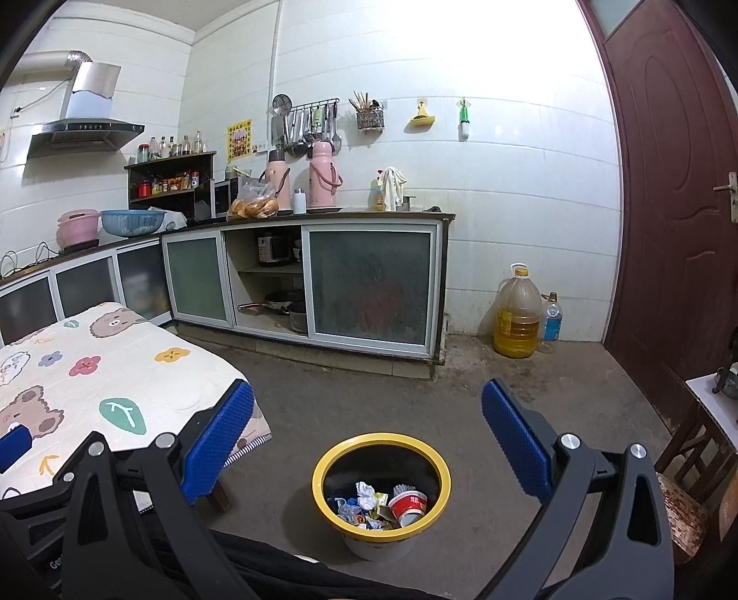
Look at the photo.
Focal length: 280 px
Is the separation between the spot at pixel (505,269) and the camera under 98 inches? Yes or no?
Yes
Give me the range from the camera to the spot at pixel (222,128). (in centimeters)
174.0 centimeters
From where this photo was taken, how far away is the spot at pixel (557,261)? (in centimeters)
139.5 centimeters
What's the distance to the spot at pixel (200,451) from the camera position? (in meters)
0.073 meters
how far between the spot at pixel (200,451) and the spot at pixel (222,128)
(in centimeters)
246.7 centimeters
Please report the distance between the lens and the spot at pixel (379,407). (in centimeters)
107.9 centimeters
